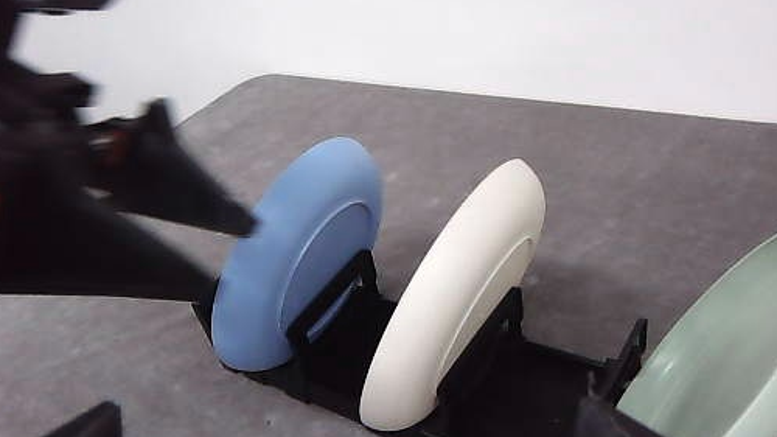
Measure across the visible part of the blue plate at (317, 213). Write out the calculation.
True span ≈ 18.4 cm
Edge pixels: (219, 355), (367, 154)
Apparent span = √((367 - 219)² + (355 - 154)²) = 250 px
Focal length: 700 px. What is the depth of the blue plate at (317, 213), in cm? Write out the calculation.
Distance from the camera = focal length × true span / apparent span = 700 × 18.4 / 250 = 51.5 cm
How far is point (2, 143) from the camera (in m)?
0.259
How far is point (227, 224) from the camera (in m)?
0.342
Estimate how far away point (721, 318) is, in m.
0.438
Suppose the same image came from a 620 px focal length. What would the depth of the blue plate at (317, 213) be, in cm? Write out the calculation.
Distance from the camera = focal length × true span / apparent span = 620 × 18.4 / 250 = 45.6 cm
